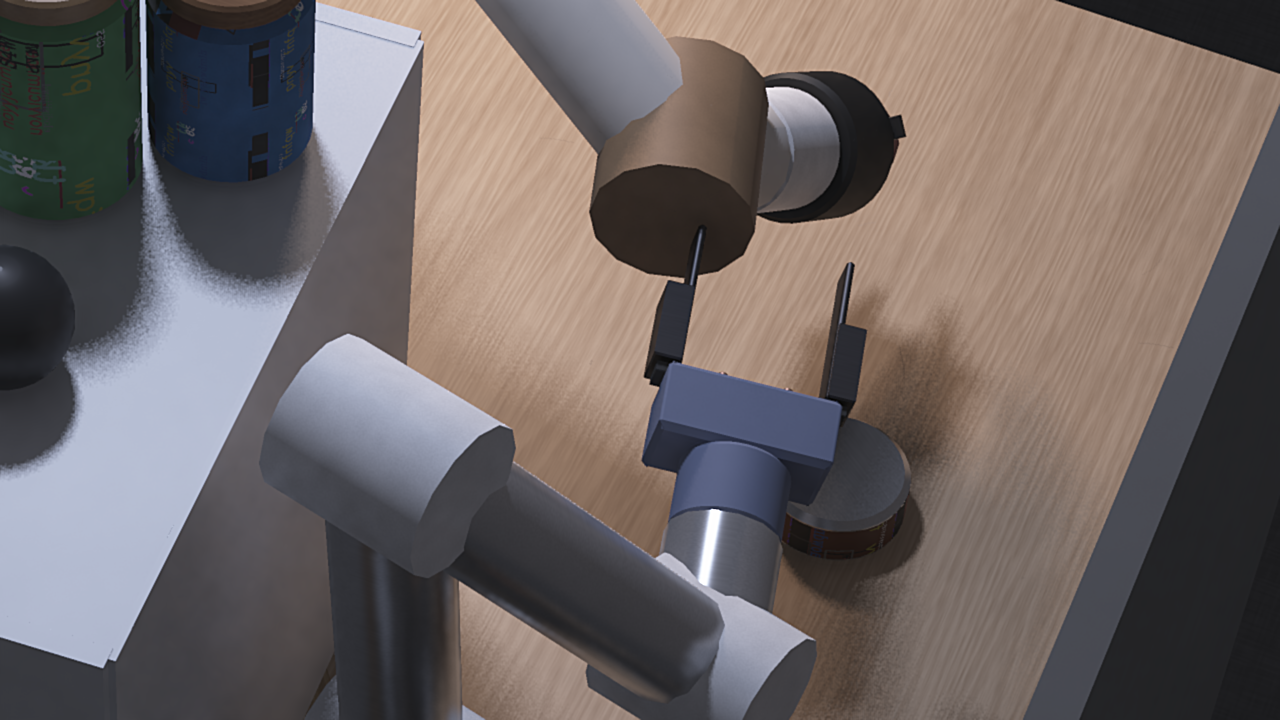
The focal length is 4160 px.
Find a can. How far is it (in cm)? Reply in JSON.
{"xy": [853, 498], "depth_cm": 234.6}
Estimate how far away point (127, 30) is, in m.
1.909
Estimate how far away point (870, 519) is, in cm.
233.9
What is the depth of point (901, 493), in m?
2.353
